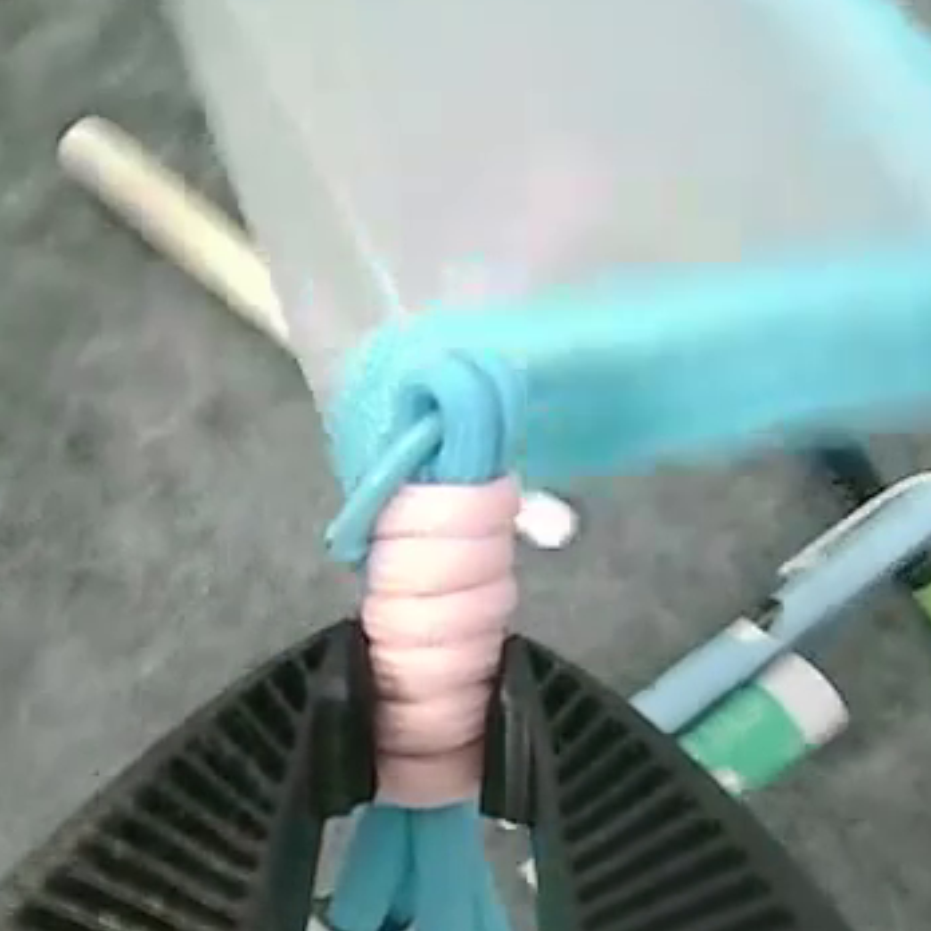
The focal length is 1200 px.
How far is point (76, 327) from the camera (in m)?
0.275
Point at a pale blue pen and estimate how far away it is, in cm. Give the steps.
Position in the image: (862, 549)
Opposite edges: (800, 554), (842, 609)
Size in pixels = sqrt((842 - 800)^2 + (609 - 554)^2) = 69 px
Physical size: about 1.6 cm
Depth = focal length * physical size / size in pixels = 1200 * 1.6 / 69 = 27.8 cm
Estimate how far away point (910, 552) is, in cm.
28.4
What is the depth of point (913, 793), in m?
0.294
